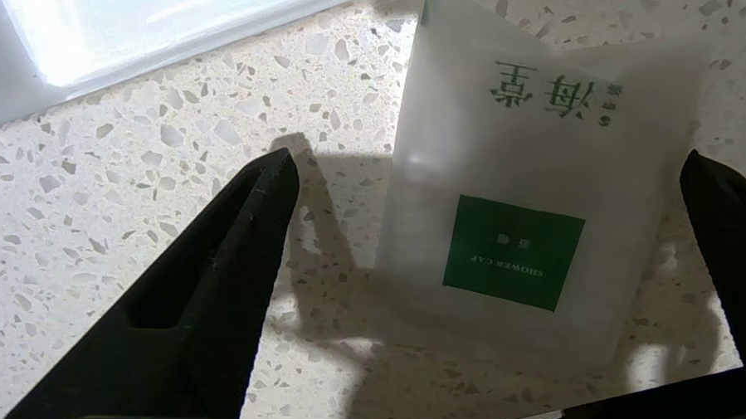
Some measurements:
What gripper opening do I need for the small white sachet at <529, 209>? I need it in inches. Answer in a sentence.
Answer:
The small white sachet at <529, 209> has a width of 2.7 inches.
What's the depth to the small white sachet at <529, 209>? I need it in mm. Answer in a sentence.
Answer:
The z-distance from the camera to the small white sachet at <529, 209> is 129 millimetres.
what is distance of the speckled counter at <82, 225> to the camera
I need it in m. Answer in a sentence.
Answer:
Measured from the camera, the speckled counter at <82, 225> is 0.145 metres away.
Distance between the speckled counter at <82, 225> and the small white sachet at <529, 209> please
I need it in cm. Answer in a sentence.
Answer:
The direct distance between the speckled counter at <82, 225> and the small white sachet at <529, 209> works out to 11.9 centimetres.
